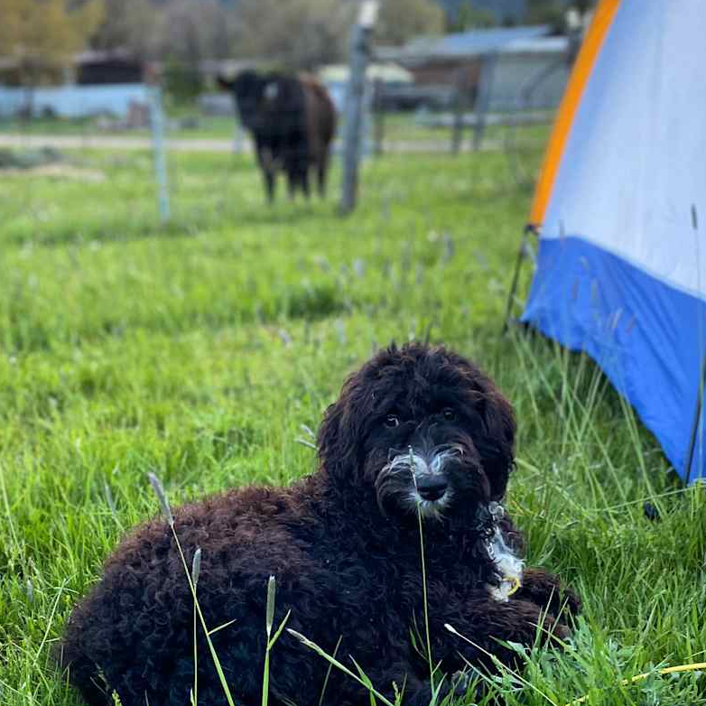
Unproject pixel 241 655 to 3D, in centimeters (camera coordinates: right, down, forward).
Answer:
(-28, 76, 214)

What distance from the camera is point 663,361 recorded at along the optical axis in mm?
4096

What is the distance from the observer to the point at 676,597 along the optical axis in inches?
104

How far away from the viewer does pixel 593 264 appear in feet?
16.8

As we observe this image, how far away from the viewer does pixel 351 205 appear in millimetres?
12255

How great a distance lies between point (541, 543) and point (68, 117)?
123 ft

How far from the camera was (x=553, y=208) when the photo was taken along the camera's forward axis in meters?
5.94

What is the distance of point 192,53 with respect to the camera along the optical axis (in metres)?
70.1

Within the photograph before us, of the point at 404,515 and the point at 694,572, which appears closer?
the point at 404,515

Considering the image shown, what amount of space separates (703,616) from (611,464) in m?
1.09

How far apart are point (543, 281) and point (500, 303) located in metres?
0.67

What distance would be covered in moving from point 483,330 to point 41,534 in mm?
3346

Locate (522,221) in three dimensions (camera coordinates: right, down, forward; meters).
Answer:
(1.97, -1.52, 10.51)

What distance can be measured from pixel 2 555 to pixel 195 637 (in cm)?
121

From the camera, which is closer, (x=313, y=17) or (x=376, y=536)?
(x=376, y=536)

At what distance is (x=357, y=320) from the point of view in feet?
19.8

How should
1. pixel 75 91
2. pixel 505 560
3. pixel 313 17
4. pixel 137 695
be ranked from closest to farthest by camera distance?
pixel 137 695
pixel 505 560
pixel 75 91
pixel 313 17

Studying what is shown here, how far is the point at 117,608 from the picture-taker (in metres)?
2.23

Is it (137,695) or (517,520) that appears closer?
(137,695)

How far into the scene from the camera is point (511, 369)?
4.87 m

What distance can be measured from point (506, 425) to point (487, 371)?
2089 millimetres

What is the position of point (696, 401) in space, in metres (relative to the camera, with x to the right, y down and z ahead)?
(1.41, 0.20, 3.66)

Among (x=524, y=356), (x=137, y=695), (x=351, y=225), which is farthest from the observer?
(x=351, y=225)
